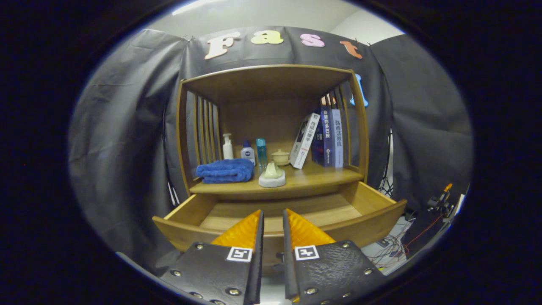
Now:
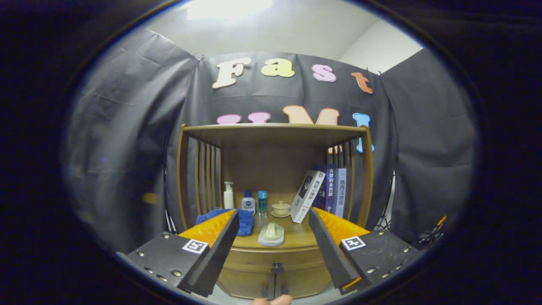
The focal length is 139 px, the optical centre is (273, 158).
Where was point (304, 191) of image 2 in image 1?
[301, 135]
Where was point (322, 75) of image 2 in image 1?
[311, 41]
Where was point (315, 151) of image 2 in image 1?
[308, 103]
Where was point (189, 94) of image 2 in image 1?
[183, 68]
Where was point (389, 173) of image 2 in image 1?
[386, 131]
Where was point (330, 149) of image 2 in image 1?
[323, 98]
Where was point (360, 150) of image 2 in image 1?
[352, 102]
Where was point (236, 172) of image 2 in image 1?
[233, 126]
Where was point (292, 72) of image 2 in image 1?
[281, 39]
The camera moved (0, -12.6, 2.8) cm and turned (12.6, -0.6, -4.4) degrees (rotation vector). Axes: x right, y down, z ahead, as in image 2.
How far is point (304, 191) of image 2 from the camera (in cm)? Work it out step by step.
In image 1: (301, 135)
Lens distortion: too large to triangulate
Depth by eye ~ 55.2 cm
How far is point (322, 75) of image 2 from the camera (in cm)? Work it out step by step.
In image 1: (311, 41)
Lens distortion: too large to triangulate
Depth by eye ~ 83.0 cm
